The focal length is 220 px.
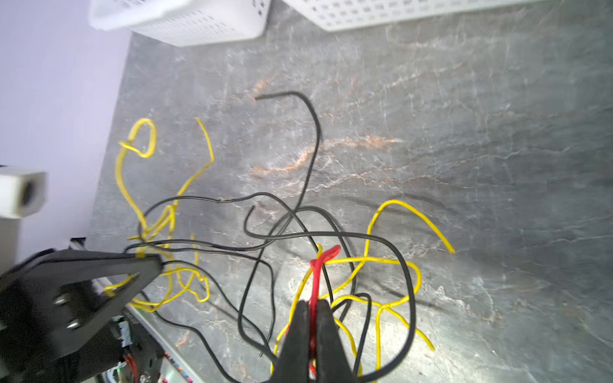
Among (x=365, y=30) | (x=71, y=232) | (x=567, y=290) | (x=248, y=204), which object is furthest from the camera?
(x=71, y=232)

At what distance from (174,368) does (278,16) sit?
1.492 feet

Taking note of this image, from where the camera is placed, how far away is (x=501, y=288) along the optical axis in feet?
0.49

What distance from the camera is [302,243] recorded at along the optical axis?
0.750 feet

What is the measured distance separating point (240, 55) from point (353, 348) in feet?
1.12

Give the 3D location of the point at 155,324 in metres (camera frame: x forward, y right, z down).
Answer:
(0.343, -0.223, 0.184)

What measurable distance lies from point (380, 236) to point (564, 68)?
16.2cm

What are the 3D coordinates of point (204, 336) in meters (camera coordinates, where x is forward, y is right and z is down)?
(0.289, -0.127, 0.169)

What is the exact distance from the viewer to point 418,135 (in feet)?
0.60

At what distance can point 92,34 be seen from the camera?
481 millimetres

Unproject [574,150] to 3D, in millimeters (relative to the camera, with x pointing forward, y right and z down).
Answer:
(137, 169, -24)

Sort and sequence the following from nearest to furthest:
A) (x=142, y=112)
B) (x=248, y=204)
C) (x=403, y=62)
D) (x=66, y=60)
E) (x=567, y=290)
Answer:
(x=567, y=290) < (x=403, y=62) < (x=248, y=204) < (x=142, y=112) < (x=66, y=60)

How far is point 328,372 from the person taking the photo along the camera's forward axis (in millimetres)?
60

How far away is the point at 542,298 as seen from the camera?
0.14 metres

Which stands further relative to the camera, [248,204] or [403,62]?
[248,204]

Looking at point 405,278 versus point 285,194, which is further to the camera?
point 285,194

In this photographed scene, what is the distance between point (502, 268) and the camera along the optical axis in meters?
0.15

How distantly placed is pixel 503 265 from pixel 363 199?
0.340ft

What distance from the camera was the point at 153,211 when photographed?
374 millimetres

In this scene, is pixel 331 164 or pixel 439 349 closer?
pixel 439 349

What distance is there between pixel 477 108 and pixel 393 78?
71 mm

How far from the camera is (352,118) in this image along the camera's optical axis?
0.21 metres

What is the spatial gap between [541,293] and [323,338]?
0.16 m
